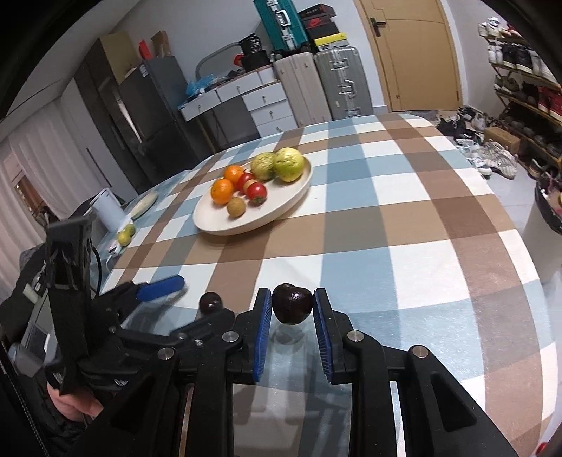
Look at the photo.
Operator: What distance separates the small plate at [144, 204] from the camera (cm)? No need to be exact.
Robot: 91 centimetres
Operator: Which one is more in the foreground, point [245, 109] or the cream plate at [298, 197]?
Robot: the cream plate at [298, 197]
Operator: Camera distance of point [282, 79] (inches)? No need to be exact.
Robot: 56 inches
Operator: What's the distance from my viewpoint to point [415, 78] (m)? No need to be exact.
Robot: 1.61 metres
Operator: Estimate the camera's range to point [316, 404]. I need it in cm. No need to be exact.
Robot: 12 centimetres
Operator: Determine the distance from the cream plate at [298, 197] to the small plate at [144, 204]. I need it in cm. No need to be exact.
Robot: 100 centimetres
